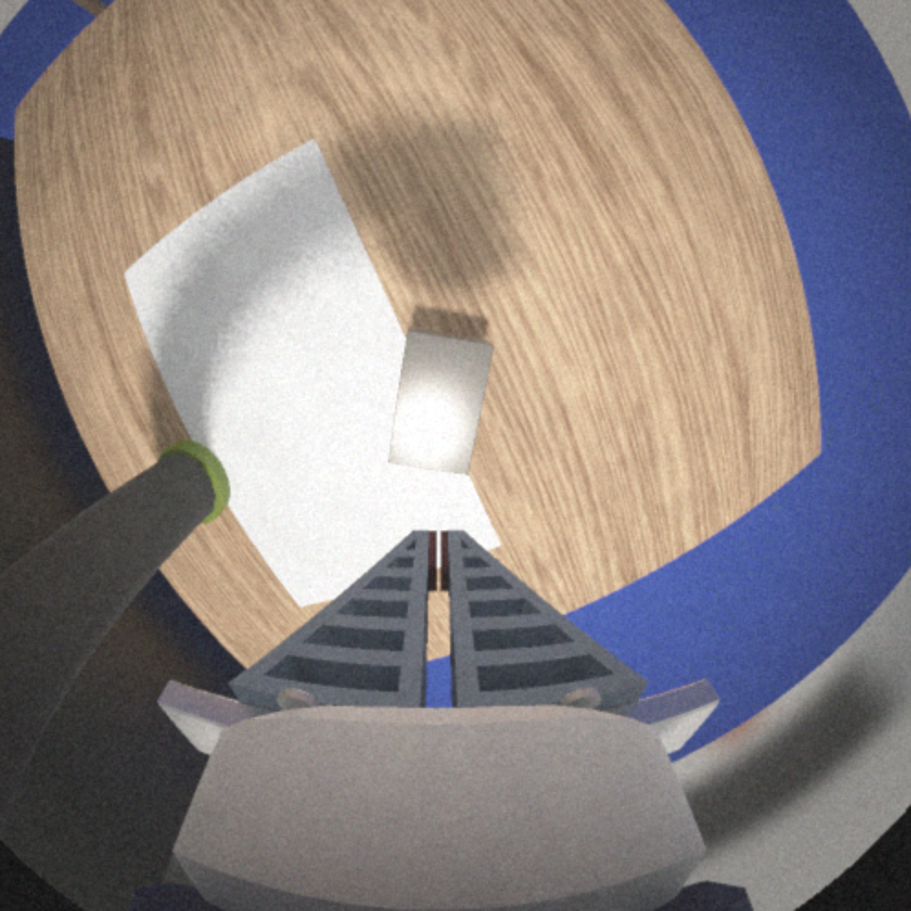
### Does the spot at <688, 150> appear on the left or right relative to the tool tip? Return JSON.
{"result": "right"}

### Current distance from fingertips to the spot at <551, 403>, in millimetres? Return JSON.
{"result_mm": 249}

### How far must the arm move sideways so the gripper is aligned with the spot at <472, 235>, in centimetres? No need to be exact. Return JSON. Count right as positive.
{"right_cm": 3}

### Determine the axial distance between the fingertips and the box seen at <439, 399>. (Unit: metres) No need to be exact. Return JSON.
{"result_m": 0.17}

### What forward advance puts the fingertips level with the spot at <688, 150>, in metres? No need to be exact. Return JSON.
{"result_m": 0.23}

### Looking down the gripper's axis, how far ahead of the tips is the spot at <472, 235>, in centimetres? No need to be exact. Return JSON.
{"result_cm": 23}

